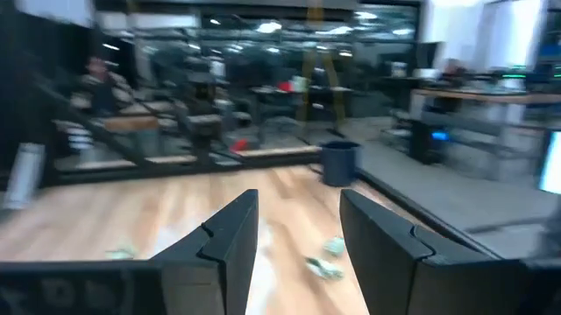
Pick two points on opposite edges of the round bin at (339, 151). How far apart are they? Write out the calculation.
Real size: about 8.0 cm
Opposite edges: (320, 161), (355, 165)
Size in pixels = sqrt((355 - 320)^2 + (165 - 161)^2) = 35 px
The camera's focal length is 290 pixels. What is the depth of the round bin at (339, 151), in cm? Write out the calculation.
Depth = focal length * real size / size in pixels = 290 * 8.0 / 35 = 66.3 cm
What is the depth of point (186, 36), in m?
3.98
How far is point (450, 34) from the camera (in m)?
3.85
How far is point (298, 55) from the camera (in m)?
4.30
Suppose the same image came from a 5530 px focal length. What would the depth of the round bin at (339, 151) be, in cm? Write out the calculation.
Depth = focal length * real size / size in pixels = 5530 * 8.0 / 35 = 1264.0 cm
